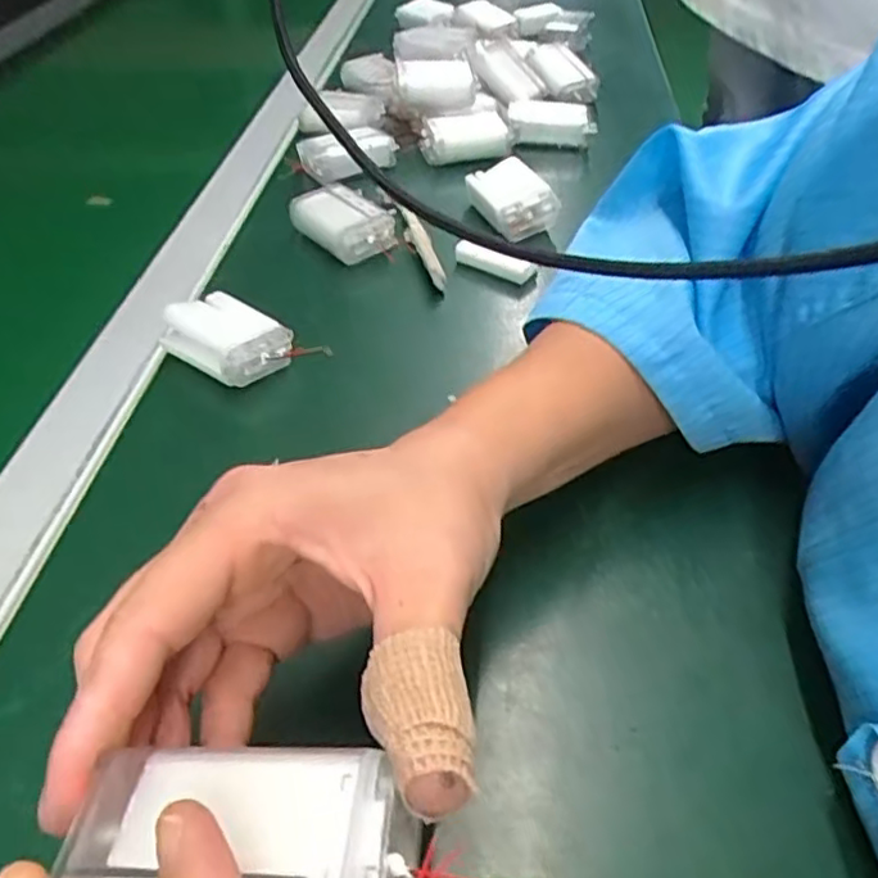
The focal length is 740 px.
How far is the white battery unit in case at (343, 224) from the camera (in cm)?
45.4
